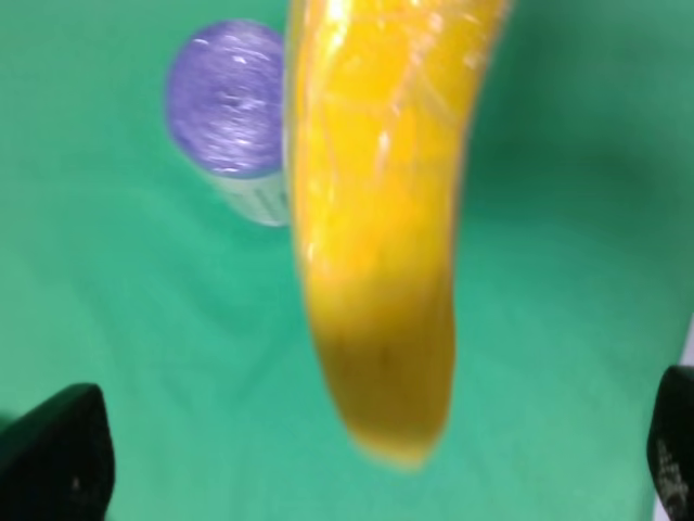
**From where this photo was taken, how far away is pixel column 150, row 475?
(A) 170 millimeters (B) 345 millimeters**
(B)

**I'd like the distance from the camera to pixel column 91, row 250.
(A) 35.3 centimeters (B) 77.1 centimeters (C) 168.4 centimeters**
(A)

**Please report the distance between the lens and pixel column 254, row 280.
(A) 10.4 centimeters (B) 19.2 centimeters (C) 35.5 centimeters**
(C)

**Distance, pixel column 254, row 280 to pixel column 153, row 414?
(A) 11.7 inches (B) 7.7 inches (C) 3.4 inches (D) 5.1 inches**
(C)

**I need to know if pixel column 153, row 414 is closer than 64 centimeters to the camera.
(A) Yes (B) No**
(A)

